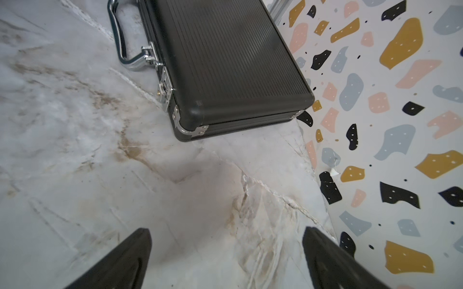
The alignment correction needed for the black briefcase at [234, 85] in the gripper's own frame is 0.2in right and 2.4in up.
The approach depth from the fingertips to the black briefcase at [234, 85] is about 4.6in.
